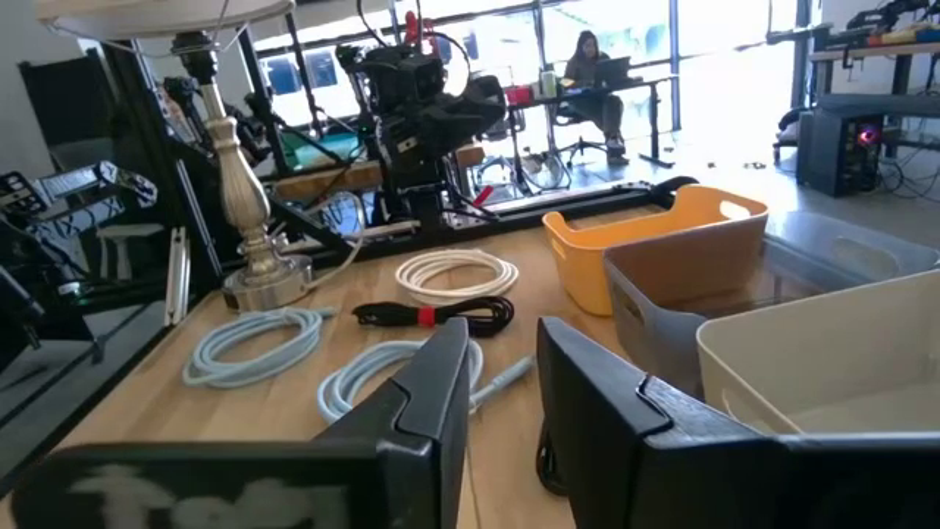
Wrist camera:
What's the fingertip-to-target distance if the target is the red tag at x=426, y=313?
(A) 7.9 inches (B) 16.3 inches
B
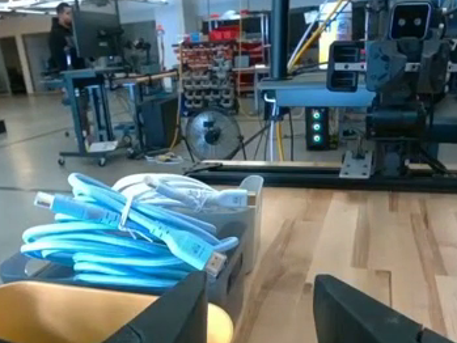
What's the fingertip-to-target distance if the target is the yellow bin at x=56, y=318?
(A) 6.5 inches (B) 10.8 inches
B
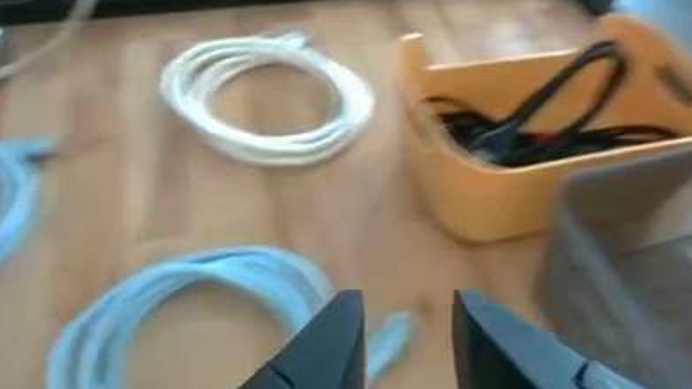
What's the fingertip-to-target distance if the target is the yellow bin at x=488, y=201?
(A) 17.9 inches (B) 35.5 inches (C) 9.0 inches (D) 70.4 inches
C
